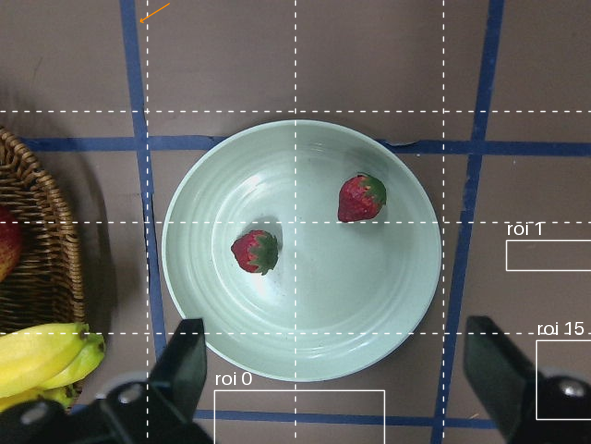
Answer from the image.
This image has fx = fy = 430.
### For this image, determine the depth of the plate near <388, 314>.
About 329 millimetres from the camera.

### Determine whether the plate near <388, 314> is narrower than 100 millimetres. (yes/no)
no

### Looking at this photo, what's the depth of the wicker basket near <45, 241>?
Its depth is about 324 millimetres.

